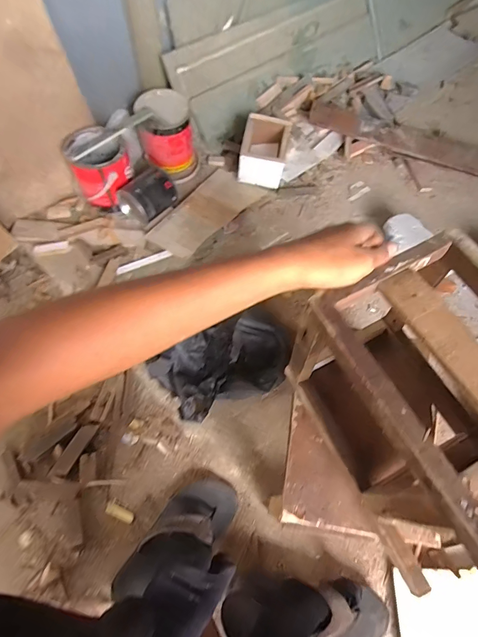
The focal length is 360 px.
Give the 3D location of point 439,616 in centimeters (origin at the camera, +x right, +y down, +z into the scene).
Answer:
(34.9, 51.7, 60.2)

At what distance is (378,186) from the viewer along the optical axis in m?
1.11

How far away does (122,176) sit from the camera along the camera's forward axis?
932mm

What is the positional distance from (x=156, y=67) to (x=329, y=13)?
66.6cm

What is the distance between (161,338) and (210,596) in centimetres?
40.9

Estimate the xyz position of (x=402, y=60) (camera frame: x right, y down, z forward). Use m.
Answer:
(0.651, -1.027, 1.407)

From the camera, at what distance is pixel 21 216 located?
100.7 cm

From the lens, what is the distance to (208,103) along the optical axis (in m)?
1.08

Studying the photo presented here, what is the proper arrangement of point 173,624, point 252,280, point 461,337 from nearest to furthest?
point 252,280, point 461,337, point 173,624

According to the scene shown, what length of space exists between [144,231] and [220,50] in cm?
60.2

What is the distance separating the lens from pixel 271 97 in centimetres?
116.7

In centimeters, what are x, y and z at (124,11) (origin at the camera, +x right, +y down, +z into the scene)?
(-29.0, -77.8, 91.7)

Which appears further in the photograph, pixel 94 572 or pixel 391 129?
pixel 391 129

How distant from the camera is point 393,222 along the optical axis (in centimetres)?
95.7

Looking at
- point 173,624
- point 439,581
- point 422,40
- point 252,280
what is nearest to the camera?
point 252,280

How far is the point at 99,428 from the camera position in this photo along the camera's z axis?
0.77m

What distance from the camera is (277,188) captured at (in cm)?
107.1

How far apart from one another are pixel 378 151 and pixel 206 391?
0.96 metres

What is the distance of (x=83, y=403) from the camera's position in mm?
804

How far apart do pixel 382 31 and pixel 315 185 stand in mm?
849

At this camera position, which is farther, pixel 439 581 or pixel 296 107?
pixel 296 107

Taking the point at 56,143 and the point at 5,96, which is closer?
the point at 5,96

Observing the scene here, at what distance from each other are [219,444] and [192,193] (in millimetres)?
705
